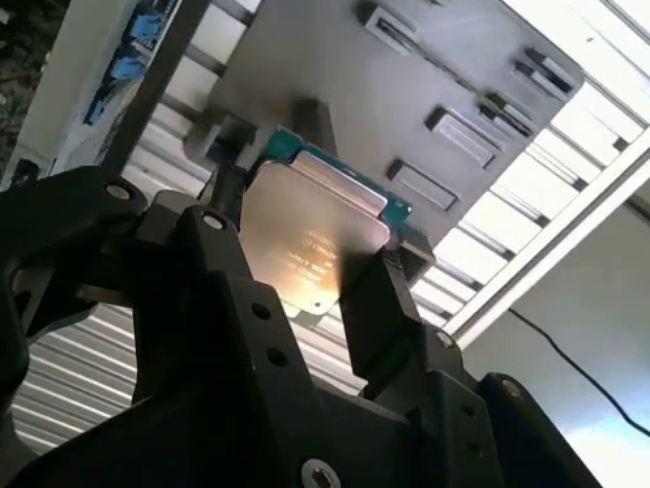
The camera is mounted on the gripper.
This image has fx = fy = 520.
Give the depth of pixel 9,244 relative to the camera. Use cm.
Roughly 7.6 cm.

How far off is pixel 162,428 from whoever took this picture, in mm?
Roughly 68 mm.

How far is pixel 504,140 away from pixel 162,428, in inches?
Roughly 14.8 in.

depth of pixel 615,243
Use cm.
Roughly 150.1 cm.

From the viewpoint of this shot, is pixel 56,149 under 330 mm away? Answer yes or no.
Yes.

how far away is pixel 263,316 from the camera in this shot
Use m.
Roughly 0.087 m.

